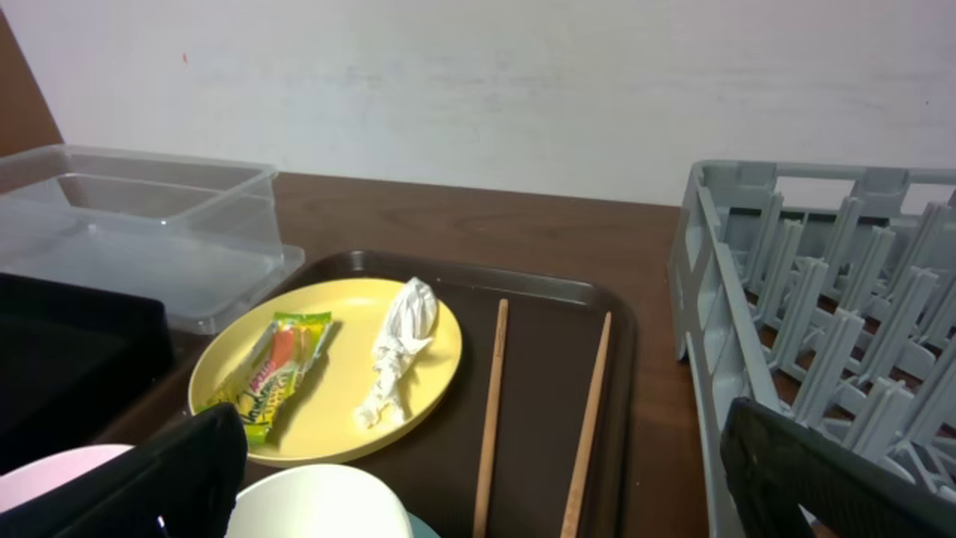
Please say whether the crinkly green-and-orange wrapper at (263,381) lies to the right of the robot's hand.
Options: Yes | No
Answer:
No
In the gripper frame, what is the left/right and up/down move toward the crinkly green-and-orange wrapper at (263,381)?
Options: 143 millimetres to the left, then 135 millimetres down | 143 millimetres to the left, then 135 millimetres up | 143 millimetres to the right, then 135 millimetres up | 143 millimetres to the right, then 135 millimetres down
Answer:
143 millimetres to the left, then 135 millimetres down
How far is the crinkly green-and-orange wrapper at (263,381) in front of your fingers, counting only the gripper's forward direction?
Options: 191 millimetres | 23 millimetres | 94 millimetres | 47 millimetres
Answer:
191 millimetres
